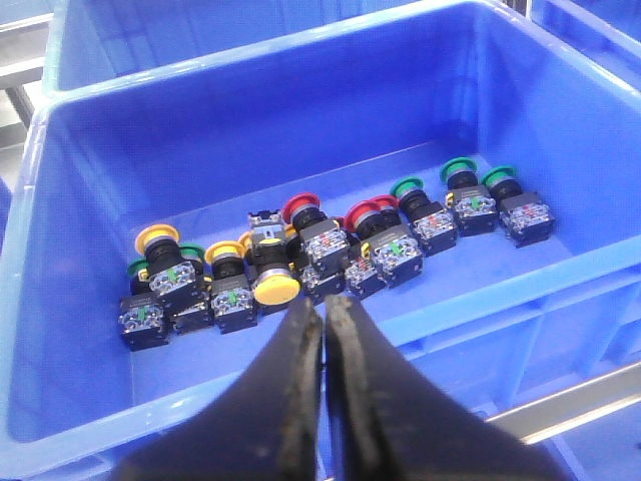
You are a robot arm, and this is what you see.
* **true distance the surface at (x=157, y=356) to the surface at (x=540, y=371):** 300 mm
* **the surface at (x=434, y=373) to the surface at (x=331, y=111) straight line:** 303 mm
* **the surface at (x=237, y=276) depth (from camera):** 437 mm
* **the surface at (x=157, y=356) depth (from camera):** 421 mm
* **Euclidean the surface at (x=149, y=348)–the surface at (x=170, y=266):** 76 mm
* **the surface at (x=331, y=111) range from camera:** 507 mm
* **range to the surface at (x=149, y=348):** 426 mm
